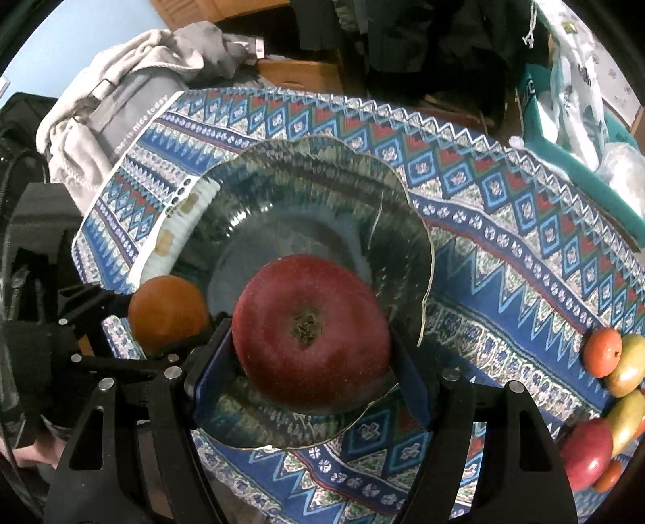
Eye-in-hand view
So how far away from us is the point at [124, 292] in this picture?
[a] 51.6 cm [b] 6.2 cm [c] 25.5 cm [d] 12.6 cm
[c] 25.5 cm
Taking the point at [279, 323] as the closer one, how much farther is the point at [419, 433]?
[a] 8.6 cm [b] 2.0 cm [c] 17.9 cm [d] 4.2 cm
[d] 4.2 cm
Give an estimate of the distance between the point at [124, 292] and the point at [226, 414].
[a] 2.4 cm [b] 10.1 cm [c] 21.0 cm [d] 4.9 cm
[c] 21.0 cm
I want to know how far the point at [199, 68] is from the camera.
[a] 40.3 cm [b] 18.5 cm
[a] 40.3 cm
